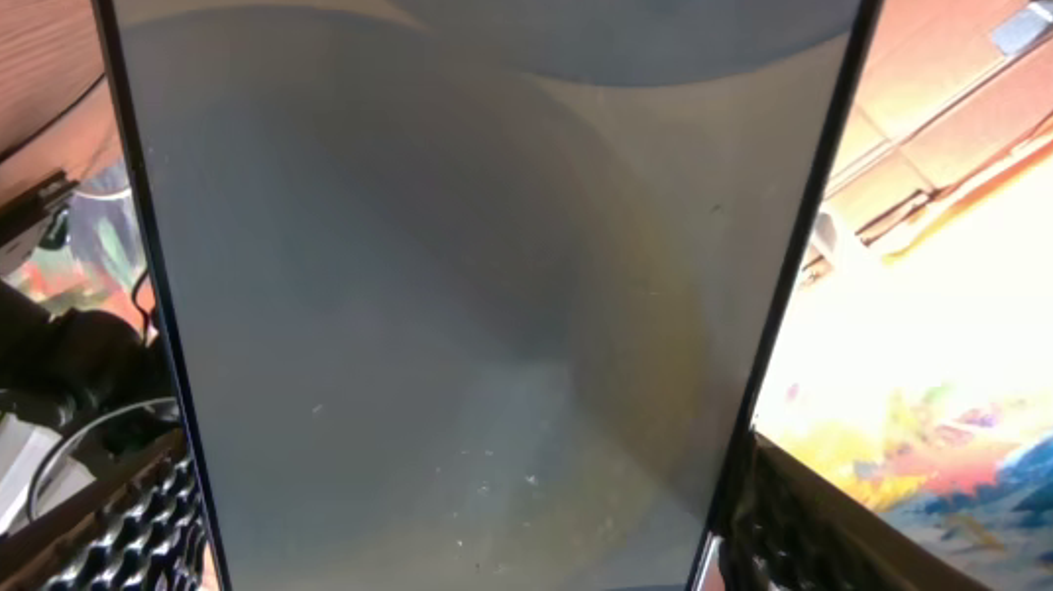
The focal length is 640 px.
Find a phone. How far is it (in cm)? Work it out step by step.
Pixel: (478, 277)
Endpoints: (144, 237), (806, 237)
Apparent span = 806 - 144 = 662 px
True span: about 7.3 cm
Distance = focal length * true span / apparent span = 640 * 7.3 / 662 = 7.1 cm
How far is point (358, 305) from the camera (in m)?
0.07
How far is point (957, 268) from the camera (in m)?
0.97
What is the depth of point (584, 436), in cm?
8.1
